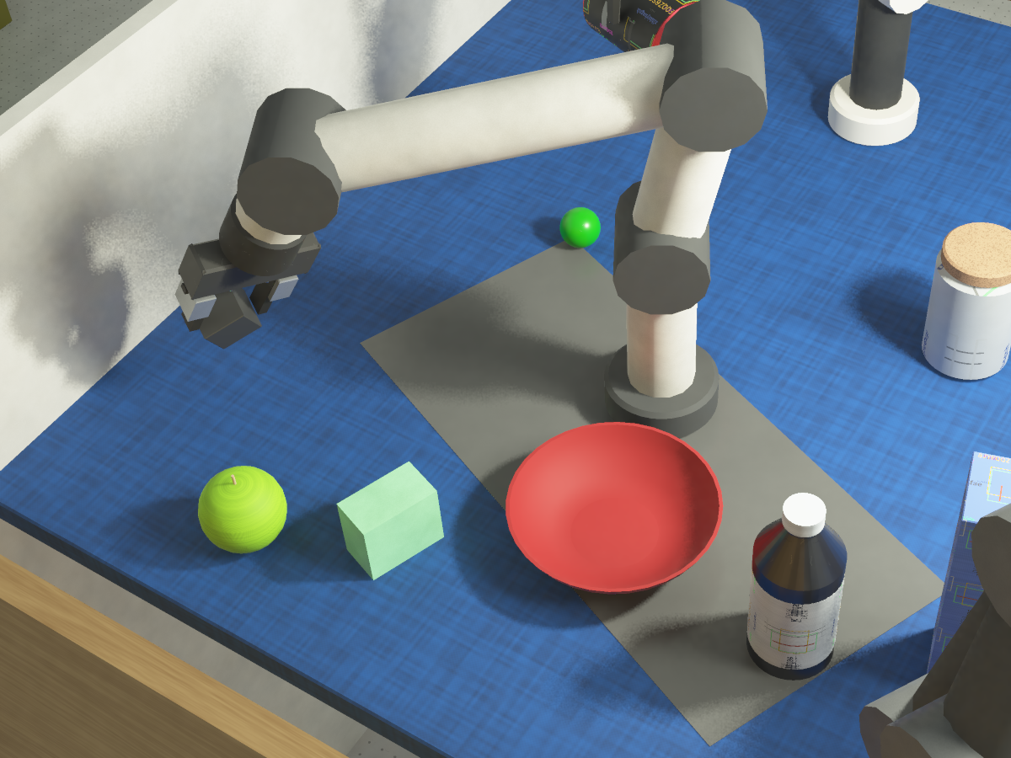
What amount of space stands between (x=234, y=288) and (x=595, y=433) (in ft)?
1.071

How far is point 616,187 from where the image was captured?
5.426 feet

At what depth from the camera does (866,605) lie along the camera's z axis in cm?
128.4

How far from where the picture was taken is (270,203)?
1208 millimetres

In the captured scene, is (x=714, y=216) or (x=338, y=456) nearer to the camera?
(x=338, y=456)

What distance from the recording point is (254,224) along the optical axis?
1.257 metres

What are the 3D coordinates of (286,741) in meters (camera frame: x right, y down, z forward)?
(-0.102, 0.169, 0.754)

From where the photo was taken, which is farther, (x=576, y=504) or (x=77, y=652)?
(x=576, y=504)

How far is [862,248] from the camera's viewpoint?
1.568 m

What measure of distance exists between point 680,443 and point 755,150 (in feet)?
1.471

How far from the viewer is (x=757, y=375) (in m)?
1.463

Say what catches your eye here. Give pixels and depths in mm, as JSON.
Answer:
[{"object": "jar", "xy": [970, 303], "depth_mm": 1369}]

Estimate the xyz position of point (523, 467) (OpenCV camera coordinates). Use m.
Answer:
(0.015, 0.073, 1.351)

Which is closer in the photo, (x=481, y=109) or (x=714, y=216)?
(x=481, y=109)

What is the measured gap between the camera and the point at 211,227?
157.4cm

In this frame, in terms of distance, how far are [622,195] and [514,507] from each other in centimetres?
27.1

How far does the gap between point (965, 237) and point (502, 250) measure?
0.452m

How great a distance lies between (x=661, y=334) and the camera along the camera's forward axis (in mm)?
1347
